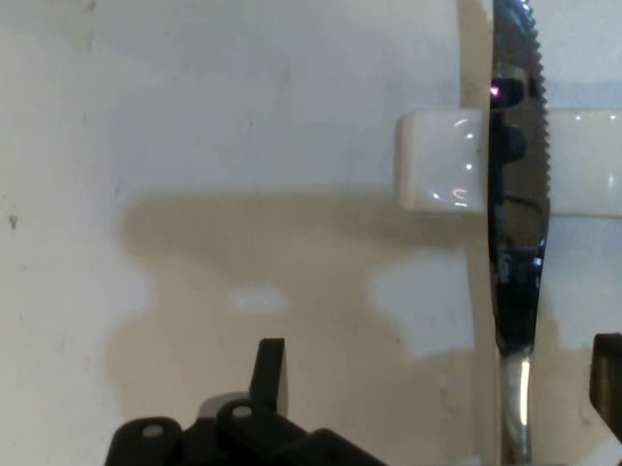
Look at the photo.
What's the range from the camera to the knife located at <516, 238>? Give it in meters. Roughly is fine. 0.20m
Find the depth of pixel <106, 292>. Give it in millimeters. 238mm
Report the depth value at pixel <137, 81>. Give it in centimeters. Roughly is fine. 23cm
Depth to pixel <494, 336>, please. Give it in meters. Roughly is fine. 0.23m
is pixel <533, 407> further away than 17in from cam nope
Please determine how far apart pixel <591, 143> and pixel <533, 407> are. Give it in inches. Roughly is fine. 3in
